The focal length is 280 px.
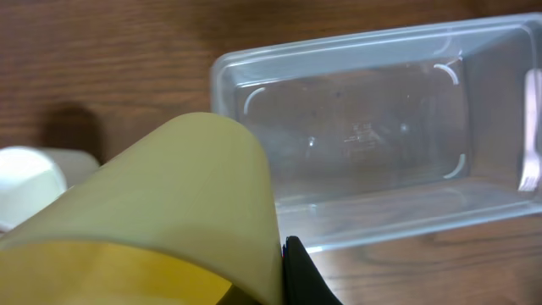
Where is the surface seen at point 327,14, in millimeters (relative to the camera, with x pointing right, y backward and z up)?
(65, -329, 166)

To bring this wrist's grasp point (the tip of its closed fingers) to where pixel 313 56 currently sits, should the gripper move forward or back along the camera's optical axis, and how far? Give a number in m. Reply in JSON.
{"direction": "forward", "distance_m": 0.160}

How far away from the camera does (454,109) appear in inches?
13.67

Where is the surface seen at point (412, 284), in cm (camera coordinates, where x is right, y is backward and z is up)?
(18.7, -36.5, -17.6)

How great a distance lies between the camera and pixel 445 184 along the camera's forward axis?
35.5 centimetres

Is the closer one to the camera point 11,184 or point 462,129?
point 11,184

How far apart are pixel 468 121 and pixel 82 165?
0.461 metres

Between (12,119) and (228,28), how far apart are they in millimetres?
275

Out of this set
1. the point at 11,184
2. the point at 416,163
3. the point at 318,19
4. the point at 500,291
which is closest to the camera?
the point at 11,184

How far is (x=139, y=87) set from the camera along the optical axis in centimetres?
32.4

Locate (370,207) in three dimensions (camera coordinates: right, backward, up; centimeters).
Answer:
(12.5, -35.2, -7.0)

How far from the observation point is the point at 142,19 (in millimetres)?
318

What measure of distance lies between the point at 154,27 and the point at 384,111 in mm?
294

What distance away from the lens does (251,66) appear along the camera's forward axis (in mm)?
240

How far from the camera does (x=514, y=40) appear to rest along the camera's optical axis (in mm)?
283

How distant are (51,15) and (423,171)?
48.4 centimetres

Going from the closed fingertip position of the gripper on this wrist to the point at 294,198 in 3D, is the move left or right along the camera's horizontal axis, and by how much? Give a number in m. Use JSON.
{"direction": "right", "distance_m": 0.027}

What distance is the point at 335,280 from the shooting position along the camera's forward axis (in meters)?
0.358

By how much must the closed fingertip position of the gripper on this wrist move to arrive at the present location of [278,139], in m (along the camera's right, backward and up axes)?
(0.007, -0.242, 0.050)

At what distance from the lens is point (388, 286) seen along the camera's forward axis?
364mm

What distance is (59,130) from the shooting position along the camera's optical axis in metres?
0.323

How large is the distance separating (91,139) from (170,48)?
0.144 metres

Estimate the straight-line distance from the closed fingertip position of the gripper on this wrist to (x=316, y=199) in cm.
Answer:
25.9

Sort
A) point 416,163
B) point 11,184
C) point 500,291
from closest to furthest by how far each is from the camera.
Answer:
point 11,184, point 416,163, point 500,291

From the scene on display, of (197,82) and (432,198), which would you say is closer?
(197,82)

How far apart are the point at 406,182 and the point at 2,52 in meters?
0.507
